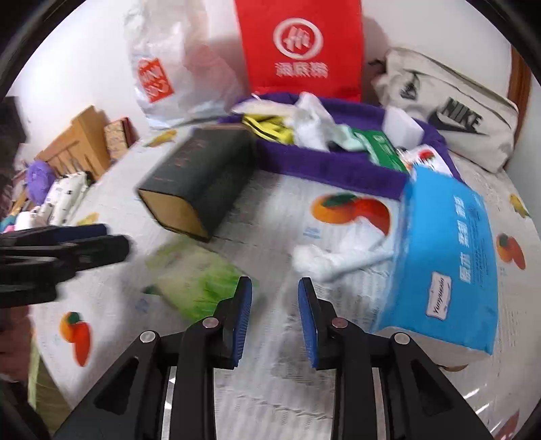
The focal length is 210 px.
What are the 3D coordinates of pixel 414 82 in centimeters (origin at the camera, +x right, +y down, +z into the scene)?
(25.4, -27.0, 24.1)

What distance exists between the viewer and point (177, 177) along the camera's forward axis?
15.8 centimetres

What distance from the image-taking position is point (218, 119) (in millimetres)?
383

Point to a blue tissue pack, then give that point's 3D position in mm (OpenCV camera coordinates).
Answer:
[449, 257], at (111, 17, 96)

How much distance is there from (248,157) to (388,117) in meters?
0.24

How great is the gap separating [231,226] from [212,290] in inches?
3.13

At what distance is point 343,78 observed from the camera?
0.944ft

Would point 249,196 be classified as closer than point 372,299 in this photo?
No

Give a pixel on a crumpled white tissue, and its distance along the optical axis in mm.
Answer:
(333, 259), 156 mm

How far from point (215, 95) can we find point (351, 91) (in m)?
0.26

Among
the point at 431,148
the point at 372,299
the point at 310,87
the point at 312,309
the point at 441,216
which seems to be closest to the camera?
the point at 312,309

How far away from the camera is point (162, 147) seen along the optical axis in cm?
33.8

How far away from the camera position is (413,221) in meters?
0.13

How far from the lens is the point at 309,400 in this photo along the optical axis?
0.338 feet

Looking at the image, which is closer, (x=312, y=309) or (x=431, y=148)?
(x=312, y=309)

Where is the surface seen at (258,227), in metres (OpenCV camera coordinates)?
(-0.016, -0.002, 0.198)

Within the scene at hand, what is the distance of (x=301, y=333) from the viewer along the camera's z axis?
0.443ft

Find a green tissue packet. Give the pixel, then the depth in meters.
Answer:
(200, 281), 0.140 meters

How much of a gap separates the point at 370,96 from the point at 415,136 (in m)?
0.22

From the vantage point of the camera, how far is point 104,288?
16.4cm
